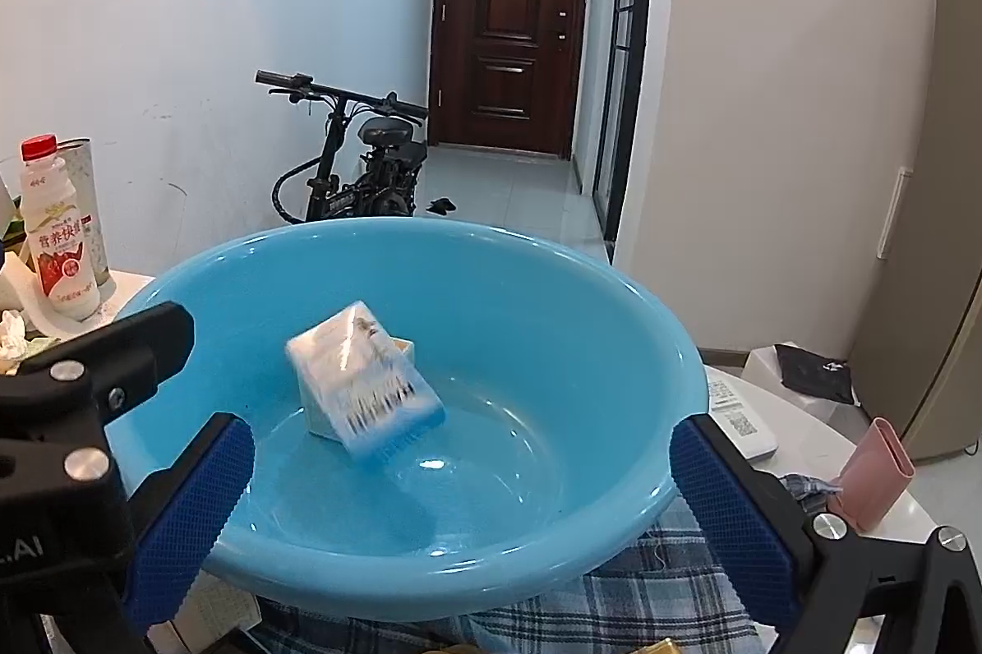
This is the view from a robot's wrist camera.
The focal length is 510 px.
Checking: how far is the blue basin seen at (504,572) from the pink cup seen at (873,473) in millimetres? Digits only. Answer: 298
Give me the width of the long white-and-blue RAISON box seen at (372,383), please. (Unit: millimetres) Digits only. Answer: 57
